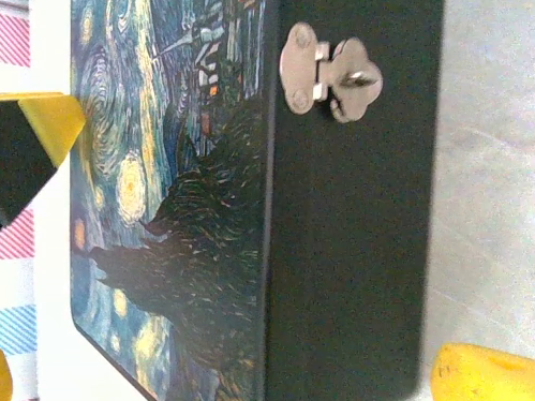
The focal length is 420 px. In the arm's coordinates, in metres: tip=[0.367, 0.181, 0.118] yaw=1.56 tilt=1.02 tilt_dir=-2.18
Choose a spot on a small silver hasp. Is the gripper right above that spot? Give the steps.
Small silver hasp: at (309, 73)
Going straight down, the gripper lands at: (301, 347)
Offset right in the image: about 0.007 m
Offset up in the image: about 0.069 m
Image right, in the arm's axes = (cos(yaw), sin(yaw)) = (cos(1.56), sin(1.56)) = (0.011, 1.000)
Image up, in the arm's axes = (-sin(yaw), cos(yaw)) = (-1.000, 0.011)
Move = offset right * image right + offset up * image up = 0.007 * (0.011, 1.000) + 0.069 * (-1.000, 0.011) = (-0.069, 0.008) m
Target = tip + move = (0.367, 0.181) + (-0.069, 0.008) = (0.298, 0.189) m
Distance to move = sqrt((-0.069)^2 + 0.008^2) = 0.069 m
Lined up (within 0.02 m)? 0.069 >= 0.02, so no
